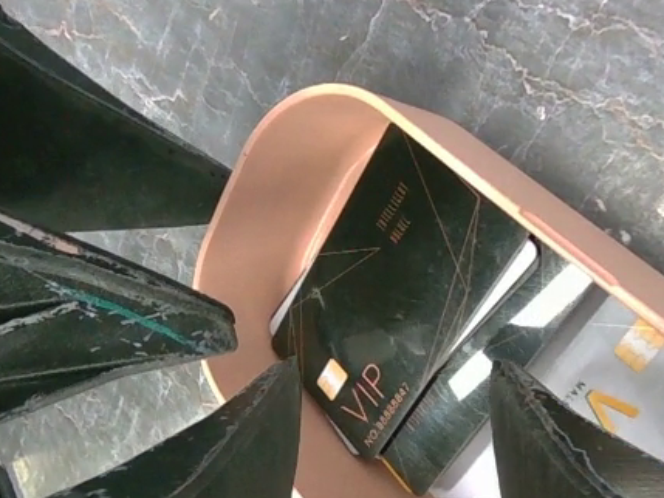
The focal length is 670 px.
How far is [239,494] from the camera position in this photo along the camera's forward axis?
0.091 m

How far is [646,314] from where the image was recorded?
0.117 m

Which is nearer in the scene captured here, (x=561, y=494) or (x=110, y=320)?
(x=561, y=494)

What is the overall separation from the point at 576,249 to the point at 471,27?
0.094 metres

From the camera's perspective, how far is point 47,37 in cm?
36.6

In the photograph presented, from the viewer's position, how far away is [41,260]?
0.475 ft

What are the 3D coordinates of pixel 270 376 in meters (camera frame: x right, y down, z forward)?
(-0.012, 0.025, 0.131)

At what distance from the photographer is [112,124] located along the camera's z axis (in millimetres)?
192

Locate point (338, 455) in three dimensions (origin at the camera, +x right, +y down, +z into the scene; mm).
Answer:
(2, 61, 193)

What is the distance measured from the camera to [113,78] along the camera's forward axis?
323 millimetres

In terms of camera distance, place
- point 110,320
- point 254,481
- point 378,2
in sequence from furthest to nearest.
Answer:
point 378,2 → point 110,320 → point 254,481

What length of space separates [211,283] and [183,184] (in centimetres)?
3.2

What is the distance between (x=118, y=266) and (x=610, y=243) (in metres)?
0.108

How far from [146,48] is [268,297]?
142 millimetres

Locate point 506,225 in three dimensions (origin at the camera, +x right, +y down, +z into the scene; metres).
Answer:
(0.044, -0.006, 0.164)

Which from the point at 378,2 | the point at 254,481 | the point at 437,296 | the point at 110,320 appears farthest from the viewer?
the point at 378,2

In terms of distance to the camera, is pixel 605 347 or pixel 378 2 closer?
pixel 605 347

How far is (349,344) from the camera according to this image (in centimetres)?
19.9

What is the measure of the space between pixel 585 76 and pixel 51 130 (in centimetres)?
14.3

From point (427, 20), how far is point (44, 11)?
246 millimetres

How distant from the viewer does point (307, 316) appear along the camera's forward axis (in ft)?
0.690

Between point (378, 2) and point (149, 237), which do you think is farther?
point (149, 237)

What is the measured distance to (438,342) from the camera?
0.178 metres
